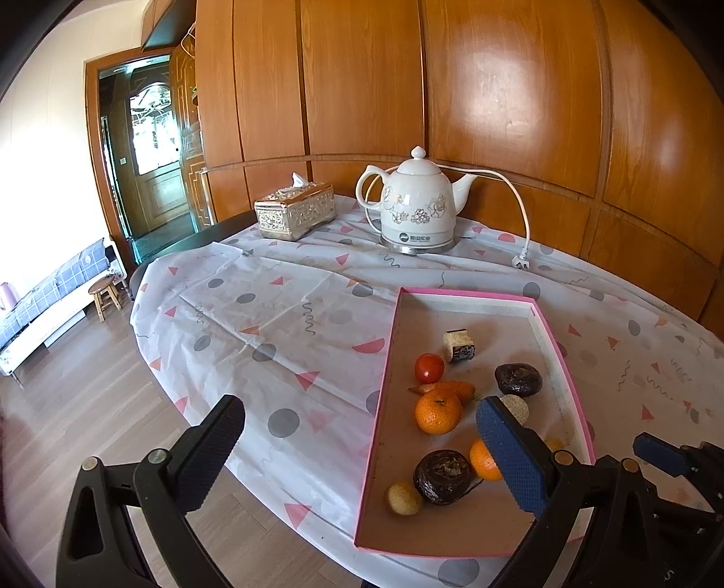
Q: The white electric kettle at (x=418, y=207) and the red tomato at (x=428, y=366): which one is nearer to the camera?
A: red tomato
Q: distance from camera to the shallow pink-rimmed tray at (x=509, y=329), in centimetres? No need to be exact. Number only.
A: 32
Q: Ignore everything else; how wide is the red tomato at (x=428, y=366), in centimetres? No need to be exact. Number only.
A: 3
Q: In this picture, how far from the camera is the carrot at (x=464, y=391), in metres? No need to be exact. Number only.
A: 0.23
